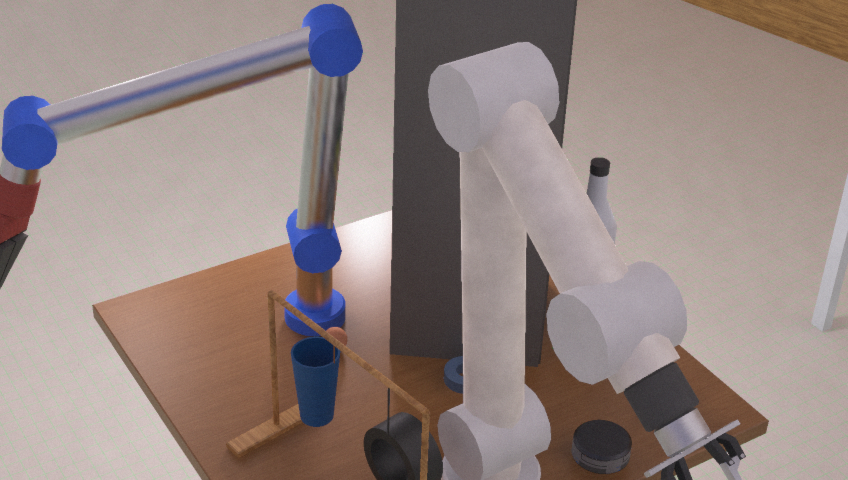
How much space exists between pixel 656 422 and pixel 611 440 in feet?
1.618

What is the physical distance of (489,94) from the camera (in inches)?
61.52

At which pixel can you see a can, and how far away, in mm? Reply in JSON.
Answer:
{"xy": [601, 446], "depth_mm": 1960}

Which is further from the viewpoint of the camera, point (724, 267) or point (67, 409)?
point (724, 267)

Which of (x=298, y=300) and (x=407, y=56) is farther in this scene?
(x=298, y=300)

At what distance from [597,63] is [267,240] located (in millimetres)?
1542

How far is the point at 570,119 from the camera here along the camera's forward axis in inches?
175.68

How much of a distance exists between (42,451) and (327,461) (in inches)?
54.75

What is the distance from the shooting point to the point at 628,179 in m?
4.171

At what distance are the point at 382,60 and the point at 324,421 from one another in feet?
9.906

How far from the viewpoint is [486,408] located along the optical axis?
5.941 ft

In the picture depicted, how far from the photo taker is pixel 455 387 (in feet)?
6.874

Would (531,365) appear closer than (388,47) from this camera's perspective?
Yes

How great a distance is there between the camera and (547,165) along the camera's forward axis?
155.4 cm

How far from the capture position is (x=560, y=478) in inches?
76.92

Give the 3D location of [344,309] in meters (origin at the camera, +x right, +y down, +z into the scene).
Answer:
(-0.129, 0.113, 2.213)

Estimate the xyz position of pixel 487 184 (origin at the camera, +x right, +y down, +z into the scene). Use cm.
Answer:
(7.6, -6.7, 164.1)

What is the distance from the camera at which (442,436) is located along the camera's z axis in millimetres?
1887
